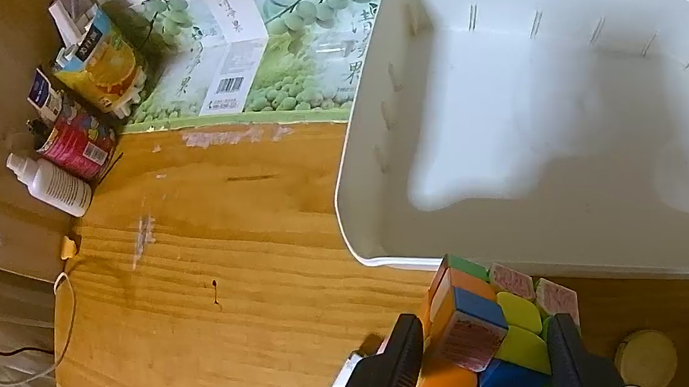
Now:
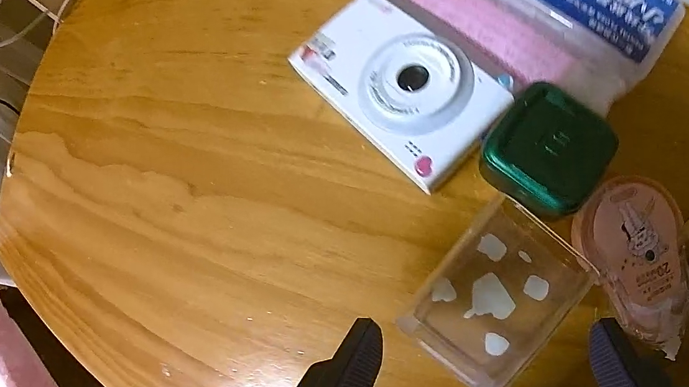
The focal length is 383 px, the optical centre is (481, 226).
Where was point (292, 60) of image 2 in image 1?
out of view
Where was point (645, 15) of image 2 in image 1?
hidden
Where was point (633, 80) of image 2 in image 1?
out of view
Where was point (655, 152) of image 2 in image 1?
out of view
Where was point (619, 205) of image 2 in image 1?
out of view
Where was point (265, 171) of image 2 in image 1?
out of view
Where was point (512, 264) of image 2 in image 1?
out of view
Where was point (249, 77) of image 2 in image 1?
out of view
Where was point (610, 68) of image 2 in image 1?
out of view
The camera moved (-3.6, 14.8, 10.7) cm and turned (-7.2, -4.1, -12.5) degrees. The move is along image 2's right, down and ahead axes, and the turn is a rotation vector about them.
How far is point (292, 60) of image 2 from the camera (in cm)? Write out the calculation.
In image 1: out of view, so can't triangulate
Depth by eye ~ 14.0 cm
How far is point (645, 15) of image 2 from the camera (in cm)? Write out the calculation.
In image 1: hidden, so can't triangulate
Depth by eye ~ 13.5 cm
